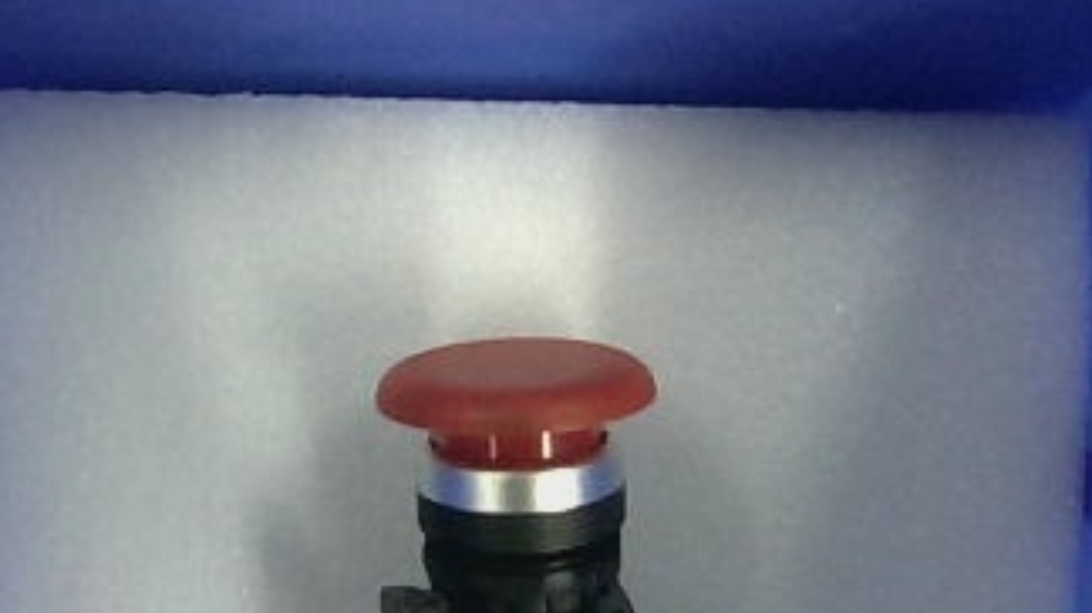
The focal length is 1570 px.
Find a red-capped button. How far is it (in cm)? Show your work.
Location: (500, 402)
Opposite edges: (379, 402), (648, 402)
Size in pixels = 648 − 379 = 269 px
Actual size ≈ 3.7 cm
Distance from the camera = focal length × actual size ÷ size in pixels = 1570 × 3.7 ÷ 269 = 21.6 cm
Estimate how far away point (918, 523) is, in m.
0.244
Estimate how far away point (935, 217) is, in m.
0.237
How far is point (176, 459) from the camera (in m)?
0.239
